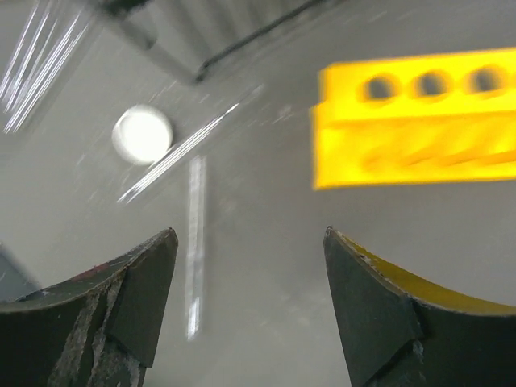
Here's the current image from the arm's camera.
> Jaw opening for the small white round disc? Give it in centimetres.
About 5.5 cm
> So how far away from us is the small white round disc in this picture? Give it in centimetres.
About 30.8 cm
